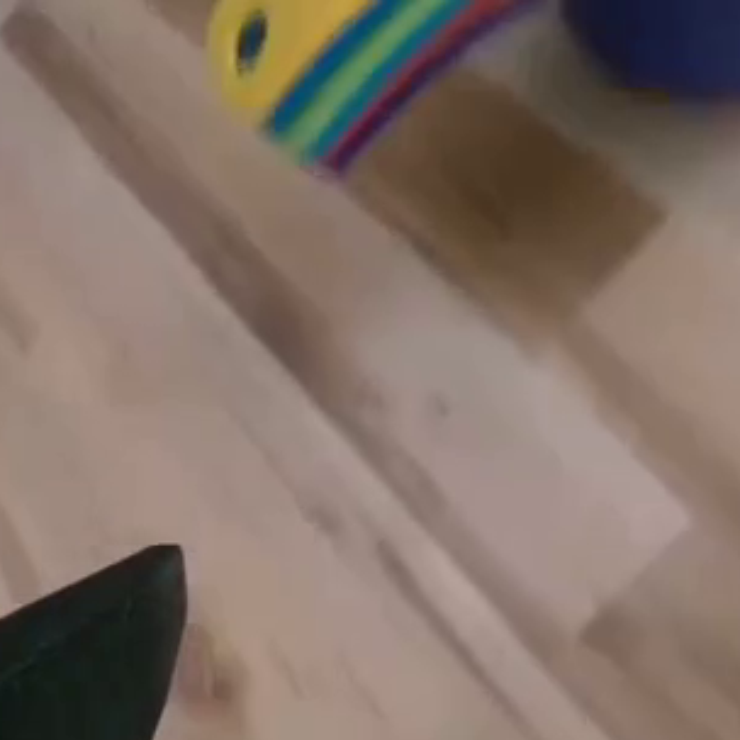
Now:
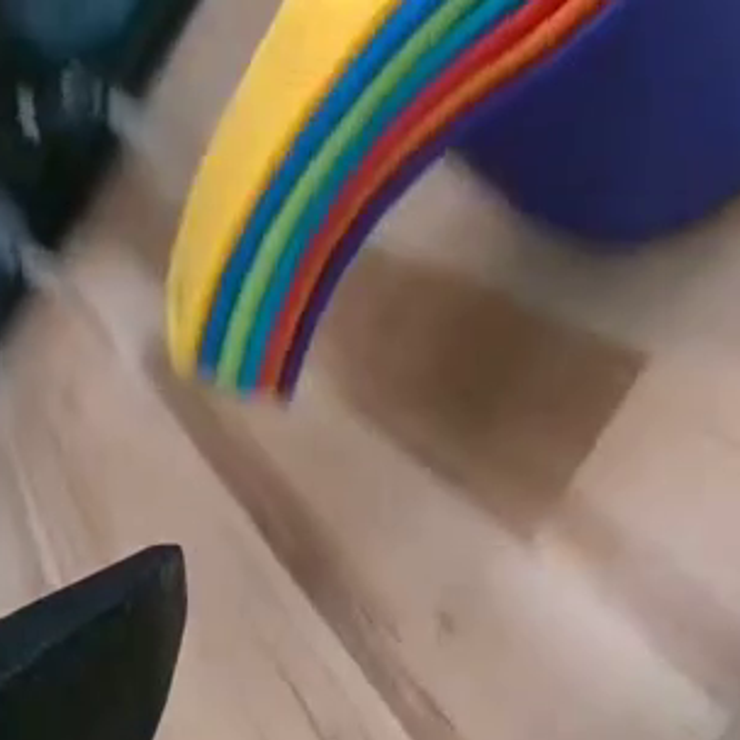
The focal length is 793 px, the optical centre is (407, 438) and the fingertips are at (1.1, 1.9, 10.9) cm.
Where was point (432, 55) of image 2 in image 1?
out of view
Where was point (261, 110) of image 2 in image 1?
out of view
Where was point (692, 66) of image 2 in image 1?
out of view
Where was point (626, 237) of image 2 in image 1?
[664, 89]
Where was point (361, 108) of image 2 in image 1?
out of view
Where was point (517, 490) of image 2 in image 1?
[522, 304]
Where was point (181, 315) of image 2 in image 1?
[248, 57]
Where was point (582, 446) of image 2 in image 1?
[593, 281]
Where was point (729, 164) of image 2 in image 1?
out of view
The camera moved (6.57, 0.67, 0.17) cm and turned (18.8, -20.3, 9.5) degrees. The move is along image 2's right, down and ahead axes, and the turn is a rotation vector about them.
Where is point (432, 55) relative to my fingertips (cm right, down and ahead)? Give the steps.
Same point in image 1: out of view, so can't triangulate
Depth by eye: about 12.1 cm
Right of the camera = (x - centre x) * depth / focal length = (432 - 407) * 12.1 / 793 = 0.4 cm
Down from the camera = (y - centre y) * depth / focal length = (55 - 438) * 12.1 / 793 = -5.8 cm
Offset = (right, down, depth) - fingertips = (0.4, -5.8, 12.1) - (1.1, 1.9, 10.9) = (-0.7, -7.7, 1.2) cm
Would the fingertips close on that exact spot? no
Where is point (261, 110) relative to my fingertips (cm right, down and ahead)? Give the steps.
Same point in image 1: out of view, so can't triangulate
Depth by eye: about 13.9 cm
Right of the camera = (x - centre x) * depth / focal length = (261 - 407) * 13.9 / 793 = -2.6 cm
Down from the camera = (y - centre y) * depth / focal length = (110 - 438) * 13.9 / 793 = -5.7 cm
Offset = (right, down, depth) - fingertips = (-2.6, -5.7, 13.9) - (1.1, 1.9, 10.9) = (-3.7, -7.6, 3.0) cm
Would the fingertips close on that exact spot? no
